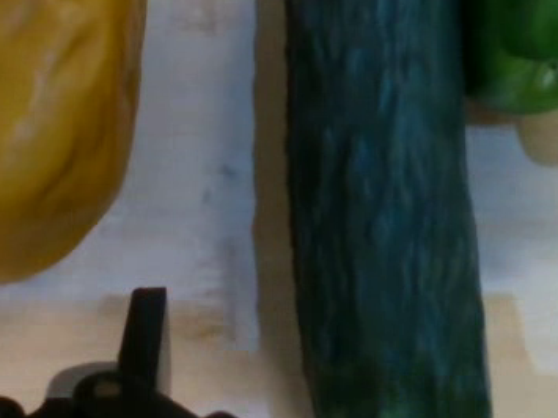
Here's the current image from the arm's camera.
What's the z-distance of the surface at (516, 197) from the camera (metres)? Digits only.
0.234
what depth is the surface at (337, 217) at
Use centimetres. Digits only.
19.1
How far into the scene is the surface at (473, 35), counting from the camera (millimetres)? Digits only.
205
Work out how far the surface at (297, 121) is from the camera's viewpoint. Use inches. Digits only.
7.9
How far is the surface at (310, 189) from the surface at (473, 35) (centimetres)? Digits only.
4.9
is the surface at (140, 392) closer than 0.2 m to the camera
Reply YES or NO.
YES
